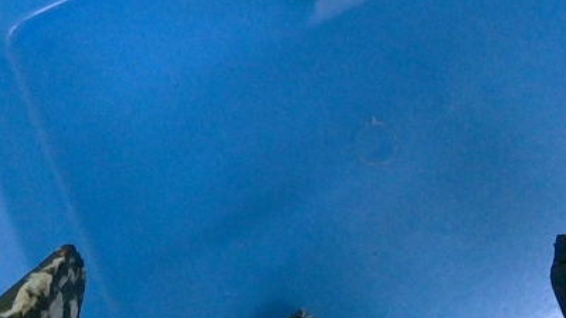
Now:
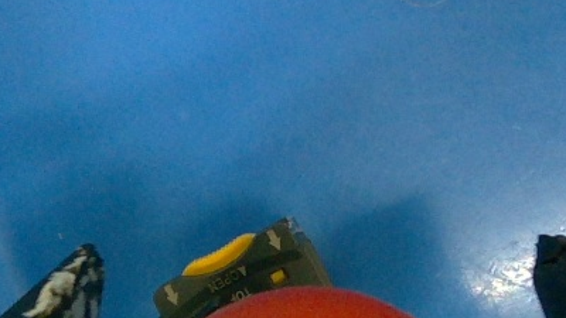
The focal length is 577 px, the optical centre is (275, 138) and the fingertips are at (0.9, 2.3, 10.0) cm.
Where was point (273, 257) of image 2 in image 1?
out of view
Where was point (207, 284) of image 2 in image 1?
out of view
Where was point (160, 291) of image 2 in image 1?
out of view
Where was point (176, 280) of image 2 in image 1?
out of view
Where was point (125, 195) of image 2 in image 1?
[203, 299]
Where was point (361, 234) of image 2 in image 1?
out of view
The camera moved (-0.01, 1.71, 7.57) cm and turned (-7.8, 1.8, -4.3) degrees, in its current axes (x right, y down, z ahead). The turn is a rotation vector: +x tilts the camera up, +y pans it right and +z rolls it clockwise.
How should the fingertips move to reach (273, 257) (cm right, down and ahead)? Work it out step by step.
Match in image 1: out of view, so can't triangulate
Depth by eye ≈ 11.1 cm
Right of the camera = (x − centre x) × depth ÷ focal length = (273 − 275) × 11.1 ÷ 577 = 0.0 cm
Down from the camera = (y − centre y) × depth ÷ focal length = (257 − 138) × 11.1 ÷ 577 = 2.3 cm
Offset = (right, down, depth) − fingertips = (0.0, 2.3, 11.1) − (0.9, 2.3, 10.0) = (-0.9, 0.0, 1.1) cm
Would the fingertips close on that exact spot? maybe
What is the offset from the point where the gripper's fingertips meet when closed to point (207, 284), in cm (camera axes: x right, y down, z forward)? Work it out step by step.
Match in image 1: out of view, so can't triangulate
Depth by eye ≈ 10.9 cm
Right of the camera = (x − centre x) × depth ÷ focal length = (207 − 275) × 10.9 ÷ 577 = -1.3 cm
Down from the camera = (y − centre y) × depth ÷ focal length = (284 − 138) × 10.9 ÷ 577 = 2.8 cm
Offset = (right, down, depth) − fingertips = (-1.3, 2.8, 10.9) − (0.9, 2.3, 10.0) = (-2.2, 0.5, 0.9) cm
Would the fingertips close on that exact spot? maybe
